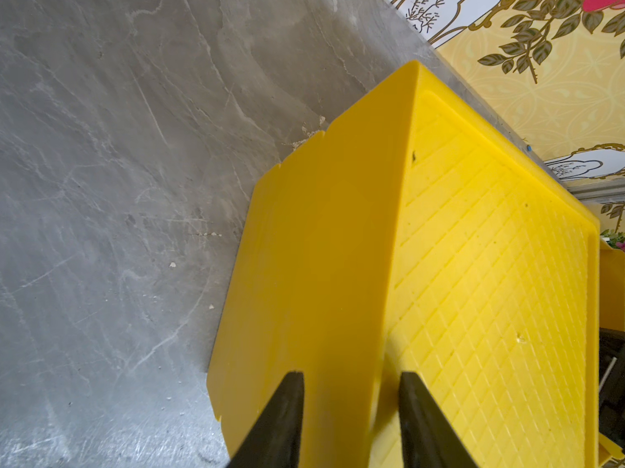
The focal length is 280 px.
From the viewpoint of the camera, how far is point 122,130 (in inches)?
10.02

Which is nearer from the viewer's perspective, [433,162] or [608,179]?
[433,162]

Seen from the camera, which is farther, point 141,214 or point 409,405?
point 141,214

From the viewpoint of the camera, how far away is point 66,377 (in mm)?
233

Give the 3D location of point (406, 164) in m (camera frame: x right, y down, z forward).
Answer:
(0.033, -0.022, 0.093)

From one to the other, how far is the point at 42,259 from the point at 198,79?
188mm

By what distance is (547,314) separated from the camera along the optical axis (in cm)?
14.4

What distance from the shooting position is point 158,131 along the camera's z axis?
0.873 feet

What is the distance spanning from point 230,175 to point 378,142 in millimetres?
211

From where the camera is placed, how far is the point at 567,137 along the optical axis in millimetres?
547

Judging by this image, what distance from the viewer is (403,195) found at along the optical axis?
0.091m

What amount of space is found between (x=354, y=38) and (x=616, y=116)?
533 millimetres

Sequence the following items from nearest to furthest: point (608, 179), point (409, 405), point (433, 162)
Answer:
point (409, 405)
point (433, 162)
point (608, 179)

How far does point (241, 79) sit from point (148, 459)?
336mm

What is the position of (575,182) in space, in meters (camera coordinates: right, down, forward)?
(0.714, -0.132, 0.672)

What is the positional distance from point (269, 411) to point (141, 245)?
22.4 cm

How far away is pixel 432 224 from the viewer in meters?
0.105

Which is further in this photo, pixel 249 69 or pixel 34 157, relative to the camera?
pixel 249 69

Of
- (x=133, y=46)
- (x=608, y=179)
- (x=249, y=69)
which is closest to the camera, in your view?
(x=133, y=46)

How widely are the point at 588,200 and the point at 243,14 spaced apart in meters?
0.911

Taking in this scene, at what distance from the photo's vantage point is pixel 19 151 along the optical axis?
0.228 meters

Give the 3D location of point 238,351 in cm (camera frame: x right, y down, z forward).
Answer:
(-4.9, 7.6, 20.1)

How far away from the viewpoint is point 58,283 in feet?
0.766
